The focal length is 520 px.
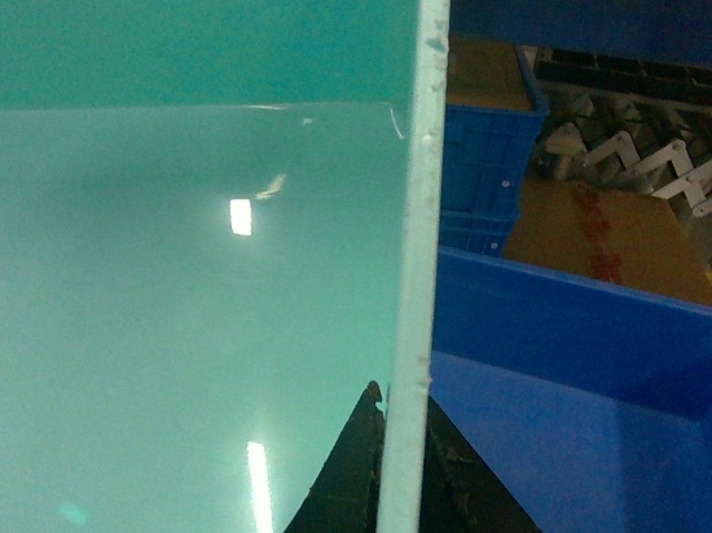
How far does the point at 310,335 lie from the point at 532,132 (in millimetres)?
644

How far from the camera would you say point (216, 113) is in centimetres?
19.2

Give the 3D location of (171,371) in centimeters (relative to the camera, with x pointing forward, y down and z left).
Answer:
(16.1, 3.3, 5.8)

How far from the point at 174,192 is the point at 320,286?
6.3 cm

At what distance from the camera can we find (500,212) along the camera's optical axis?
2.581 feet

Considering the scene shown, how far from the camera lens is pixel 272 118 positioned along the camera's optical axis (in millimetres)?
187

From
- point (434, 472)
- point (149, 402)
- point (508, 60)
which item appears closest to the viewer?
point (434, 472)

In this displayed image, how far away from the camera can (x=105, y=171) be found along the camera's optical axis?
18.8 centimetres

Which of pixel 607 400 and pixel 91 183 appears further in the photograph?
pixel 607 400

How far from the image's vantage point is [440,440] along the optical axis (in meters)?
0.082

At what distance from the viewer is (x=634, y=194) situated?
1145mm

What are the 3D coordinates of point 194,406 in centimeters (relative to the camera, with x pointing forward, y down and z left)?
(15.6, 4.3, 4.9)

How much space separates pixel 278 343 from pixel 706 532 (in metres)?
0.621

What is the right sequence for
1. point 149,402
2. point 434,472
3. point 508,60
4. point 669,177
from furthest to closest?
point 669,177, point 508,60, point 149,402, point 434,472

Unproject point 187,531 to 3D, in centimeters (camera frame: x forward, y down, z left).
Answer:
(14.2, 7.5, 4.7)

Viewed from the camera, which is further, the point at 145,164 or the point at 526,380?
the point at 526,380

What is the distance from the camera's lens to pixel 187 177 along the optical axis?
0.596 feet

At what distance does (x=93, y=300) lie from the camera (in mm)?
174

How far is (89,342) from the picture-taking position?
168mm

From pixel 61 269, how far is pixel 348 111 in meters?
0.114

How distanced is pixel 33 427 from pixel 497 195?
2.310 feet

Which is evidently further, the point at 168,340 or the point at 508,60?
the point at 508,60

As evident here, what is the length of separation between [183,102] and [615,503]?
2.008 feet
